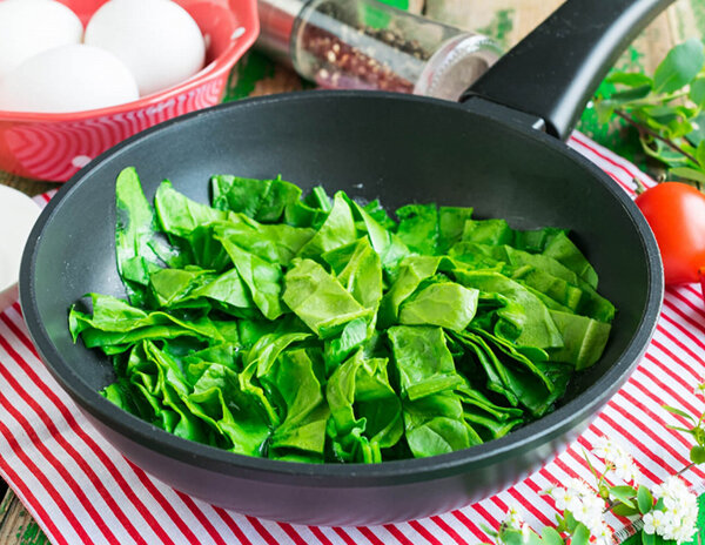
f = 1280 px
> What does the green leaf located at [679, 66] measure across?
Approx. 1.8 cm
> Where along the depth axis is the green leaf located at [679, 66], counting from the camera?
Approx. 68.1 cm
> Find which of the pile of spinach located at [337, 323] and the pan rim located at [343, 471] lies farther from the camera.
The pile of spinach
